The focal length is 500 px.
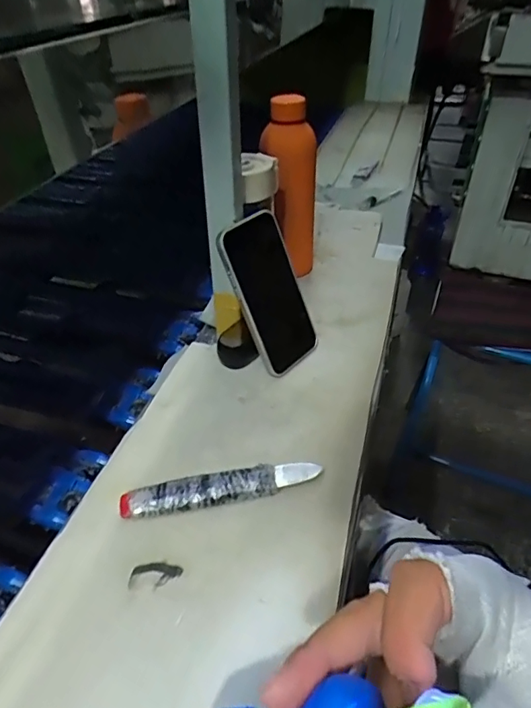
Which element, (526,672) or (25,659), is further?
(25,659)

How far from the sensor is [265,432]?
47.6 cm

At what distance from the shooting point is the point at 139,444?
46.5cm

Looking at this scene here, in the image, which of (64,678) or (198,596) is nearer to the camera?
(64,678)

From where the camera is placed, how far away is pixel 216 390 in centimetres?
51.6

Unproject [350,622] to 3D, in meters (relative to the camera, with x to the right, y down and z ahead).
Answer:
(0.035, 0.110, 0.203)

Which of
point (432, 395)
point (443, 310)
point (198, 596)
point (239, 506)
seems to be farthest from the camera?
point (432, 395)

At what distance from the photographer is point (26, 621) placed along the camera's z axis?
33.7 centimetres

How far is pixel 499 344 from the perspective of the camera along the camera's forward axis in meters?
1.039

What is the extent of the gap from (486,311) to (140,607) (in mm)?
929

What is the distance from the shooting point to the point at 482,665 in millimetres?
204

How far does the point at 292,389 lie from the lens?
520 mm

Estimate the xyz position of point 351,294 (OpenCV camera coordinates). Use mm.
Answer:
(117, -81, 672)

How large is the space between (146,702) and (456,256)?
252.4 centimetres

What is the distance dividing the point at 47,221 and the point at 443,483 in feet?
3.623

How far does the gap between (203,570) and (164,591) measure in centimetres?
3.1

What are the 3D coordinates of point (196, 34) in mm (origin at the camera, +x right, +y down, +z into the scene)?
(-55, -255, 397)

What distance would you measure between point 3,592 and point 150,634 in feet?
0.585

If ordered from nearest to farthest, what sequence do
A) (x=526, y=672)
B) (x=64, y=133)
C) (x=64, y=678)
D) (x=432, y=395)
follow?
(x=526, y=672)
(x=64, y=678)
(x=64, y=133)
(x=432, y=395)

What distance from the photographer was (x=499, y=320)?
1046mm

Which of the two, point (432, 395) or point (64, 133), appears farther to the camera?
point (432, 395)

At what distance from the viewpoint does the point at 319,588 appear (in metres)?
0.359

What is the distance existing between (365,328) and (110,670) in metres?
0.443
